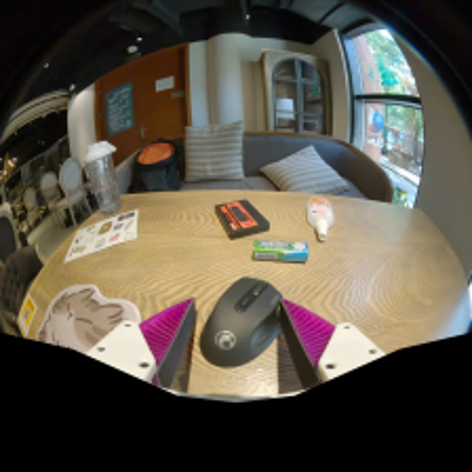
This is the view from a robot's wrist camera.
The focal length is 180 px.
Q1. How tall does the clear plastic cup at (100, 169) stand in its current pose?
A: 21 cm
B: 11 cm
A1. A

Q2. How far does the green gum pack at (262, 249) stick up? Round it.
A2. 2 cm

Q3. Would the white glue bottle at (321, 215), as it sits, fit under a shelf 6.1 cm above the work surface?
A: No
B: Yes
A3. B

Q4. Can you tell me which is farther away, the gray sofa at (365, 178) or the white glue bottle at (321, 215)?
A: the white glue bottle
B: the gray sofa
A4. B

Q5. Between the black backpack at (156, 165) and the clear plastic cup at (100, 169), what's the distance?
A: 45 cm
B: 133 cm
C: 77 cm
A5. C

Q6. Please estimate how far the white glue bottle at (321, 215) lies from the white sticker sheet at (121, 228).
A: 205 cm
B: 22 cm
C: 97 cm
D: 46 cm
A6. D

